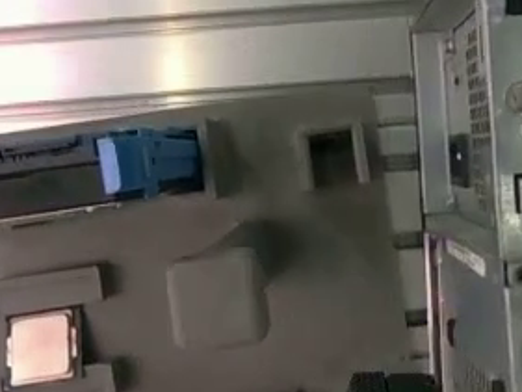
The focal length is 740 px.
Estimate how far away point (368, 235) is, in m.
0.37
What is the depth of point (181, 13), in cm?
38.0
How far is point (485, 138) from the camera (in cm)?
22.2
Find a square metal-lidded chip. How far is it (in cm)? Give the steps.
Position in the image: (41, 339)
Edges: (8, 348), (77, 348)
Span in pixels = 77 − 8 = 69 px
Actual span ≈ 3.3 cm
Distance from the camera = focal length × actual span / span in pixels = 740 × 3.3 / 69 = 35.4 cm
